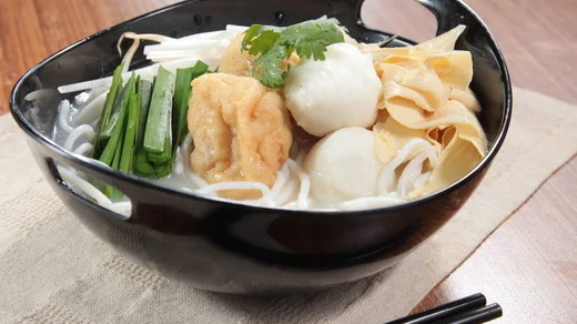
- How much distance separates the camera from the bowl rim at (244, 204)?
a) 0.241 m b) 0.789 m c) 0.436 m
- c)
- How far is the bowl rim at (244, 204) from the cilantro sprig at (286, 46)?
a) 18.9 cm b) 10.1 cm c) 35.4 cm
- b)
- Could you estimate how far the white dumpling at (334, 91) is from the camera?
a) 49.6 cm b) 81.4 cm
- a)
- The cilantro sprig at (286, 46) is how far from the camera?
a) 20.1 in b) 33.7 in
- a)
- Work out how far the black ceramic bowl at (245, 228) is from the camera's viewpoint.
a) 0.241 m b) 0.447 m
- b)
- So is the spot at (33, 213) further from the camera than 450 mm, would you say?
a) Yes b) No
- a)
